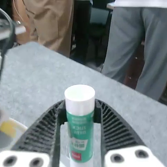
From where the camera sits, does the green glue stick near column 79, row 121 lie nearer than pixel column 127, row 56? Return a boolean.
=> true
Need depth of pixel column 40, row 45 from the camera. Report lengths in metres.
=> Estimated at 0.729 metres.
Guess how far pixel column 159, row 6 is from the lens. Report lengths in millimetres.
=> I'd estimate 590 millimetres.
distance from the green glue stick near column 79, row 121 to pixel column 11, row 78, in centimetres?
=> I'd say 47.8 centimetres.
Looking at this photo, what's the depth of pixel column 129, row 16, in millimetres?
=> 688 millimetres, roughly.
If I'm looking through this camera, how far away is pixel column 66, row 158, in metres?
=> Around 0.339 metres.
